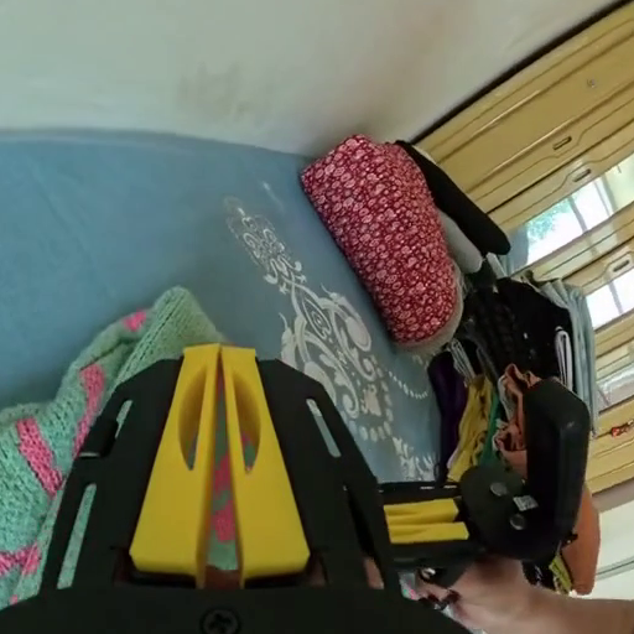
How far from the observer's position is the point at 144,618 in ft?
0.119

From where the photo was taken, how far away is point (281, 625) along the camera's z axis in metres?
0.041

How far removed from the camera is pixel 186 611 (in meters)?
0.039

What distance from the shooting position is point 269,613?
43mm

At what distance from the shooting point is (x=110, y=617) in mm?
34

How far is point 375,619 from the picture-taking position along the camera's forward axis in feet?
0.147

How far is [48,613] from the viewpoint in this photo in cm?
3.1

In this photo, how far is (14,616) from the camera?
27 millimetres
